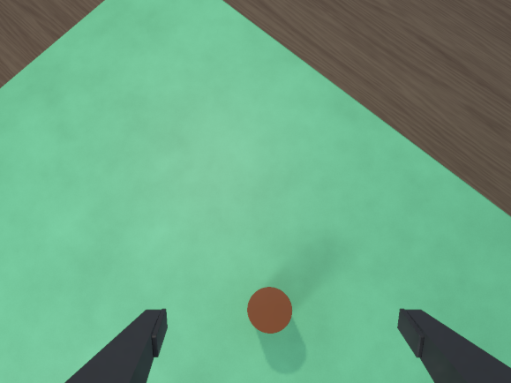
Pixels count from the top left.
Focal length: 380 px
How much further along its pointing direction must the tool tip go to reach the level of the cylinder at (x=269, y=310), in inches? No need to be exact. 5in
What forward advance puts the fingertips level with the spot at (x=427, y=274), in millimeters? 193mm
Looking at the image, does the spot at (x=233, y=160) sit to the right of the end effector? Nope
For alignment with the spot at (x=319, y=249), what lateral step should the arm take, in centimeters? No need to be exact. Right 6cm
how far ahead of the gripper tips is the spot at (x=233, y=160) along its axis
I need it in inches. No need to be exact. 10in
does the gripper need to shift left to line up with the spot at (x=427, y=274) Nope
